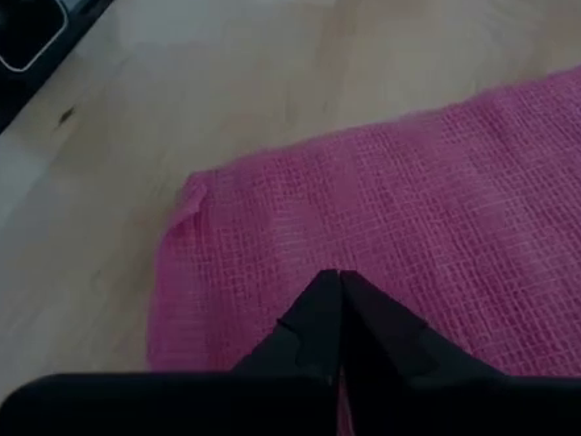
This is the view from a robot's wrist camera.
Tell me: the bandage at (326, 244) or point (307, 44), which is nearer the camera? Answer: the bandage at (326, 244)
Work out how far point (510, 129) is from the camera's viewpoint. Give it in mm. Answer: 142 mm
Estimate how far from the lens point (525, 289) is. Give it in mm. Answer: 113 mm
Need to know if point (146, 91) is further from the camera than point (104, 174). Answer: yes
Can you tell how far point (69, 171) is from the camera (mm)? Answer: 159 mm
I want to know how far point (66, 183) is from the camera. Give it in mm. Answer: 156 mm
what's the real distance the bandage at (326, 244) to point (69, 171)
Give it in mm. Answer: 102 mm
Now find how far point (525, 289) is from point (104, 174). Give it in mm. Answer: 142 mm
